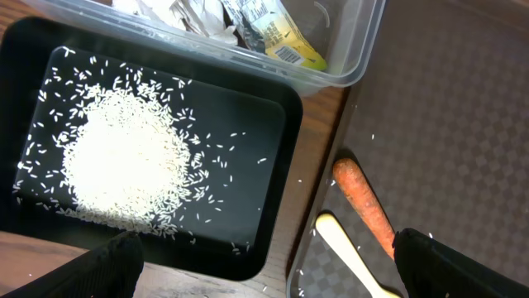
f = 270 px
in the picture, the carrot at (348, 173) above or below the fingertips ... above
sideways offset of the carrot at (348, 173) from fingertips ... right 3.2 inches
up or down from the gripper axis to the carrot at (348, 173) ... down
